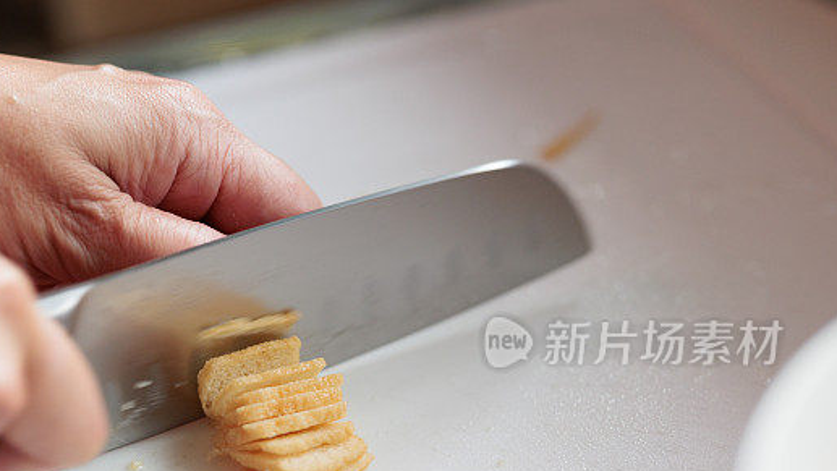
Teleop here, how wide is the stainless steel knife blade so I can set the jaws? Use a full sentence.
Edge to edge, the stainless steel knife blade spans 4.4 cm.
